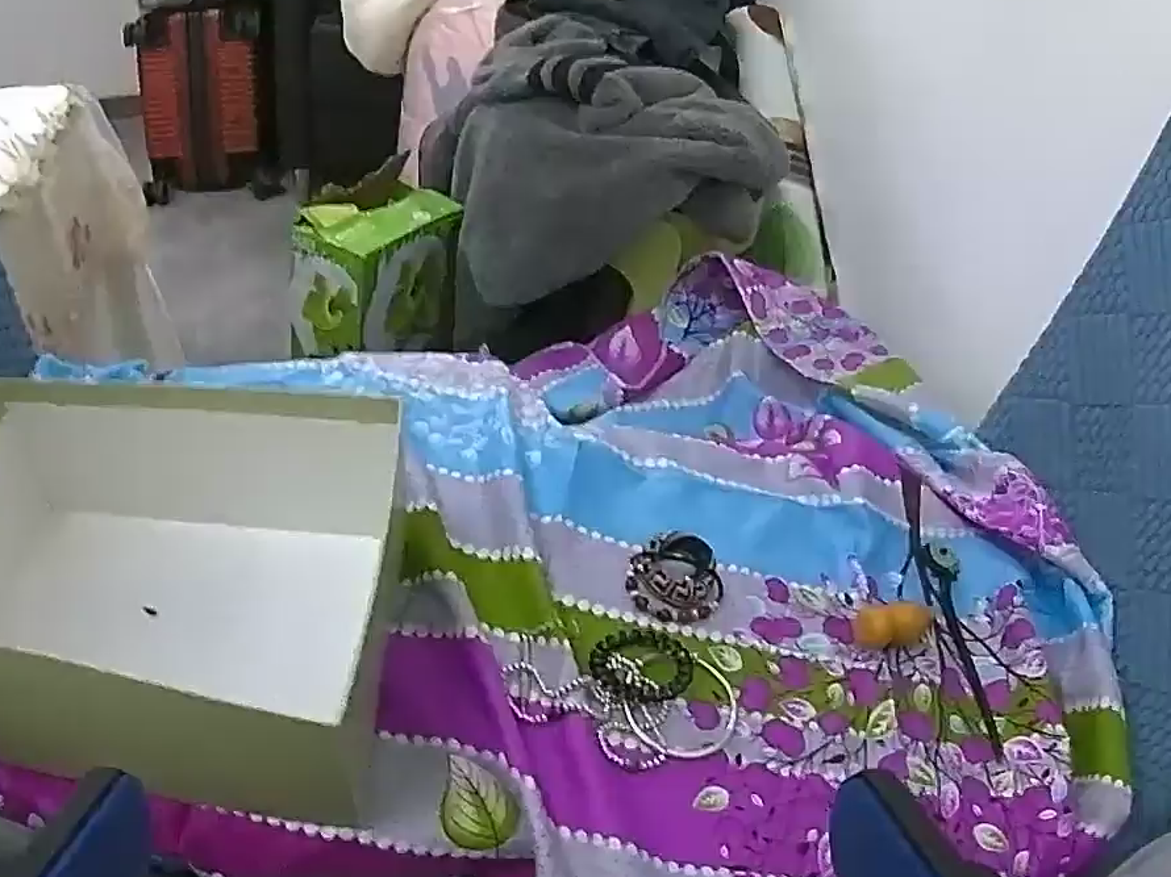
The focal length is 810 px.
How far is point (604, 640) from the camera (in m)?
0.43
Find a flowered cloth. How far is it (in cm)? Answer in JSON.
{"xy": [630, 832], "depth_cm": 36.4}
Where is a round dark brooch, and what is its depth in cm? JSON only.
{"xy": [675, 576], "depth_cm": 46.5}
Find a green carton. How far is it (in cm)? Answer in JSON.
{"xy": [367, 274], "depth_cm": 82.5}
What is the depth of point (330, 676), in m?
0.41
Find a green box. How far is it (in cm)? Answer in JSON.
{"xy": [130, 569], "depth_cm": 44.3}
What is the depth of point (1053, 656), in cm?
44.5
